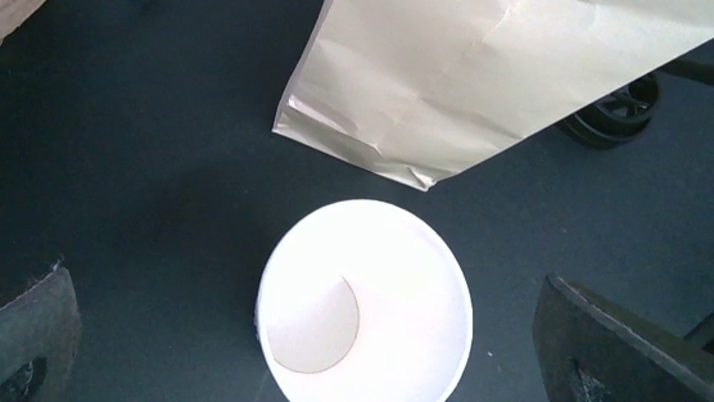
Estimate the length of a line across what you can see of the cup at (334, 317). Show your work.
Real span: about 8.7 cm
Edges: (256, 317), (471, 317)
Span in the image = 471 - 256 = 215 px
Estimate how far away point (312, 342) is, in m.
0.286
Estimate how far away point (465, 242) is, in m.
0.334
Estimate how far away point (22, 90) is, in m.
0.304
